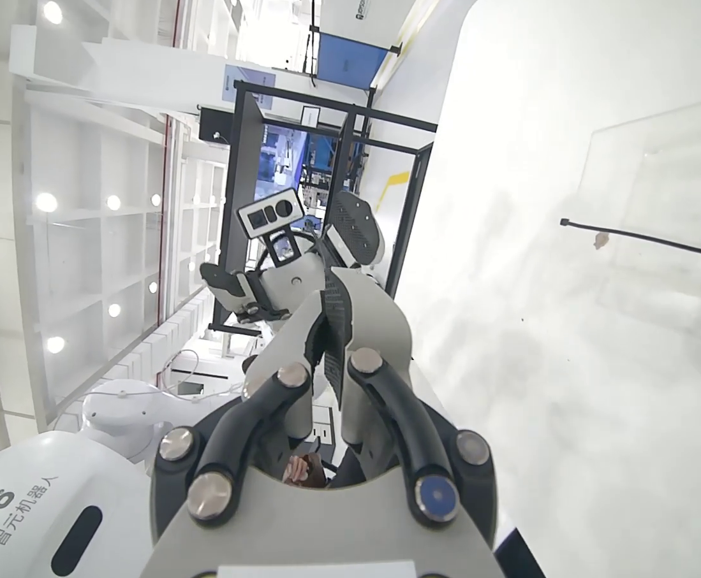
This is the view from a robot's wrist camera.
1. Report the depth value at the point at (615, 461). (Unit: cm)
Its depth is about 20.6 centimeters.
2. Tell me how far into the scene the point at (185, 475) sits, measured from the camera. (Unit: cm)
I'd say 6.5 centimeters.
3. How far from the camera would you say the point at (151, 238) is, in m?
The camera is 3.648 meters from the point at (151, 238).
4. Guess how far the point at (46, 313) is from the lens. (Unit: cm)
It's roughly 231.2 centimeters from the lens.
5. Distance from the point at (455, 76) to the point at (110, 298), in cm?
Somewhere around 373.4 centimeters.
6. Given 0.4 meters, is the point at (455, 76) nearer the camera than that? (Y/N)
N
